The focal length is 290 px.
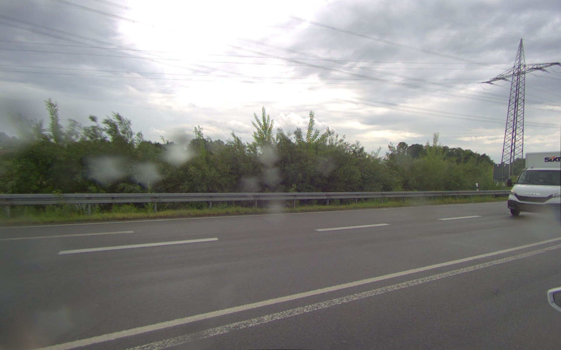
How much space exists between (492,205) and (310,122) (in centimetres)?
1154

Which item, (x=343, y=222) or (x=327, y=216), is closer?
(x=343, y=222)

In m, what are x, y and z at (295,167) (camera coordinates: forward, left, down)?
(19.14, -0.88, -0.62)

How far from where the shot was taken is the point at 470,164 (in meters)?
28.6

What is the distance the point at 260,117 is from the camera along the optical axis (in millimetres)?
19946

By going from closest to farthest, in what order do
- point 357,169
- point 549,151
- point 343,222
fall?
point 343,222 < point 549,151 < point 357,169

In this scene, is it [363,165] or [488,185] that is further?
[488,185]

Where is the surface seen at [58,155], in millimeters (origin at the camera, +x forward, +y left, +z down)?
(12454, 9695, -890)

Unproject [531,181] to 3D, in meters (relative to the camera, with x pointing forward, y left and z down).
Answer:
(13.61, -11.80, 0.18)

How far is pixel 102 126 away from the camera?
43.4 ft

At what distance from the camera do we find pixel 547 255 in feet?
18.4

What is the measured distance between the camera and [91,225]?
8.05m

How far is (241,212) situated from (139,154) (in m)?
8.17

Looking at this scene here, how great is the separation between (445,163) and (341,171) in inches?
615

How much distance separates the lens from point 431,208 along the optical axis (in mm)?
14191

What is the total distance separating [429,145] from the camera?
2577cm

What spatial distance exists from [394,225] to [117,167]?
12862mm

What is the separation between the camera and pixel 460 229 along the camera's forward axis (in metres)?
8.57

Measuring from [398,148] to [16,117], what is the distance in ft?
89.4

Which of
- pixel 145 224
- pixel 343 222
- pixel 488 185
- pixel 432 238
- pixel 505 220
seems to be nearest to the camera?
pixel 432 238

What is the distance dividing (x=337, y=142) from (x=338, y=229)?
1395 cm

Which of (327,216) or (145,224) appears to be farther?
(327,216)

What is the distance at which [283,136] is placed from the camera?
18231 millimetres
